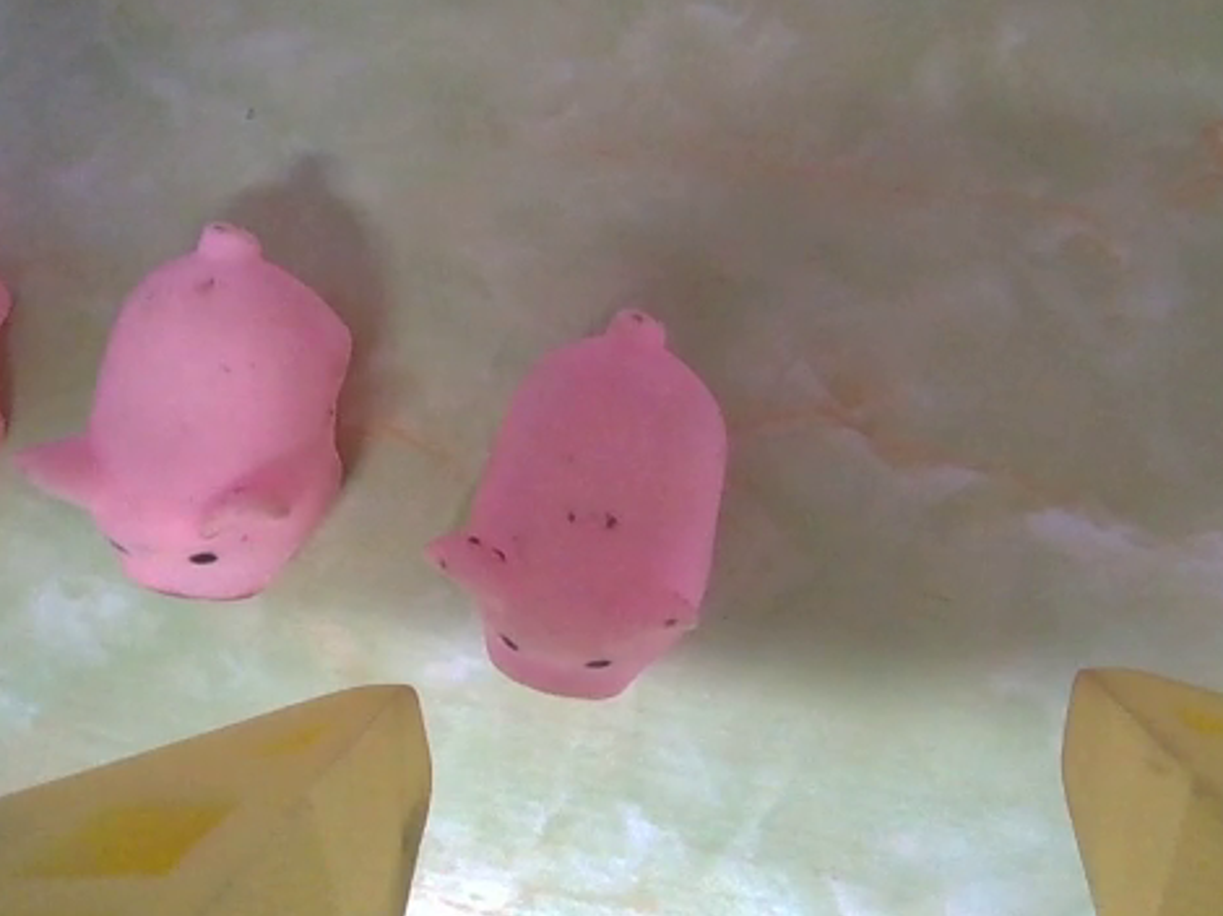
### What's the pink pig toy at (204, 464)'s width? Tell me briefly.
About 3.9 centimeters.

